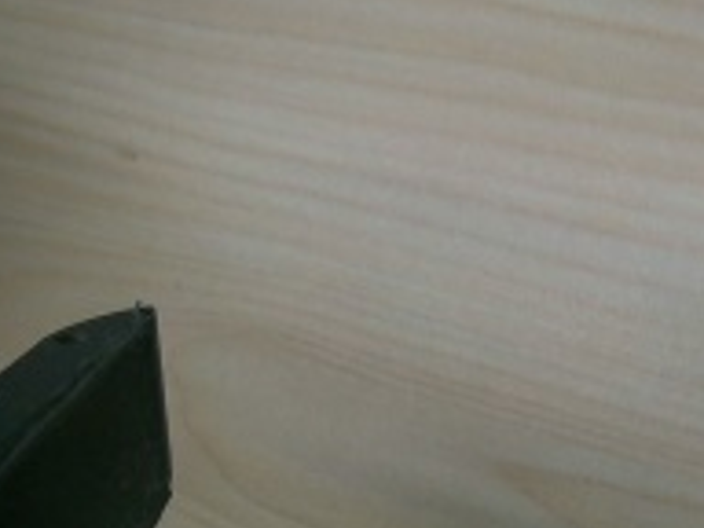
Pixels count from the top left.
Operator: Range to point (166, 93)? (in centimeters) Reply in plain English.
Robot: 19.9 cm or so.
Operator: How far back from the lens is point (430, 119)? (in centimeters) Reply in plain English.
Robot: I'd say 17.6 cm.
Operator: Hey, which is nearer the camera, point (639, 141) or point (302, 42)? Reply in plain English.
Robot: Point (639, 141), by the look of it.
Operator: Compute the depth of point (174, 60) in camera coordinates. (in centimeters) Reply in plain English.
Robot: Estimated at 20.3 cm.
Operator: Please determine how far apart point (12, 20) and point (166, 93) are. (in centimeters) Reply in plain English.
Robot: Approximately 5.7 cm.
